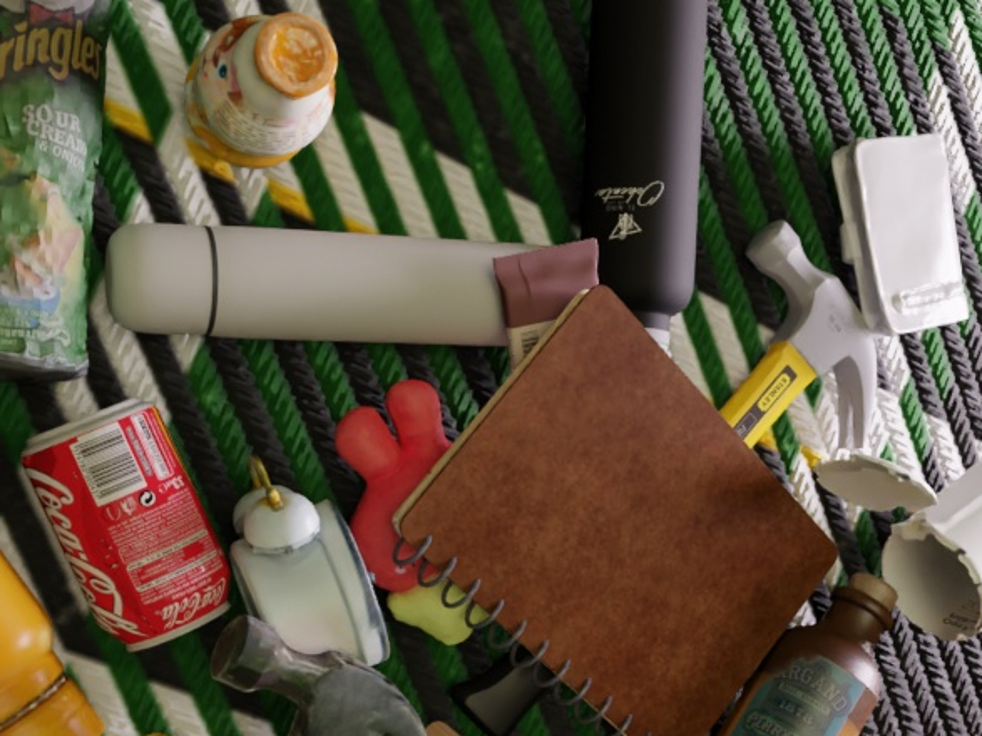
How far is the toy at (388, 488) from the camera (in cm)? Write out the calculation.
Edges: (399, 381), (451, 647)
True size ≈ 13.6 cm
Size in the image = √((451 − 399)² + (647 − 381)²) = 271 px
Focal length ≈ 1540 px
Distance = focal length × true size / size in the image = 1540 × 13.6 / 271 = 77.3 cm
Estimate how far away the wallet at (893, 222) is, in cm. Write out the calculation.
Edges: (885, 136), (915, 333)
True size ≈ 11.7 cm
Size in the image = √((915 − 885)² + (333 − 136)²) = 199 px
Distance = focal length × true size / size in the image = 1540 × 11.7 / 199 = 90.5 cm
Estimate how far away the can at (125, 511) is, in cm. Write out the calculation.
Edges: (77, 421), (176, 639)
True size ≈ 10.9 cm
Size in the image = √((176 − 77)² + (639 − 421)²) = 239 px
Distance = focal length × true size / size in the image = 1540 × 10.9 / 239 = 70.2 cm
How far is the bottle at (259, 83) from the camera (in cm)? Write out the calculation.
Edges: (259, 14), (259, 168)
True size ≈ 7.0 cm
Size in the image = 168 − 14 = 154 px
Distance = focal length × true size / size in the image = 1540 × 7.0 / 154 = 70.0 cm
